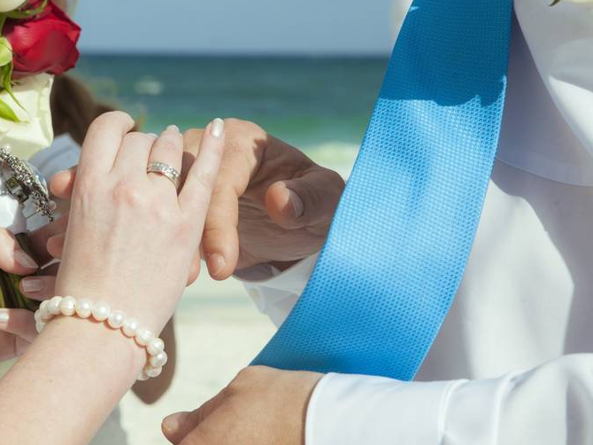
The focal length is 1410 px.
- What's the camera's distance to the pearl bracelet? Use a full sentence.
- From the viewpoint of this photo, the pearl bracelet is 72.1cm away.
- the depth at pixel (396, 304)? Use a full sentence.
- As far as I can tell, pixel (396, 304) is 80.2cm from the camera.
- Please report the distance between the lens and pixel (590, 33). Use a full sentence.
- From the viewpoint of this photo, pixel (590, 33) is 74.4cm away.
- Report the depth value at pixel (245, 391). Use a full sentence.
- In this image, the depth of pixel (245, 391) is roughly 78.1cm.
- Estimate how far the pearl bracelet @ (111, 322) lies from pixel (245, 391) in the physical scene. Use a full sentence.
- Measured point to point, pixel (245, 391) and the pearl bracelet @ (111, 322) are 10.2cm apart.
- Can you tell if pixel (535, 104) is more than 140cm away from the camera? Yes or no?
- no
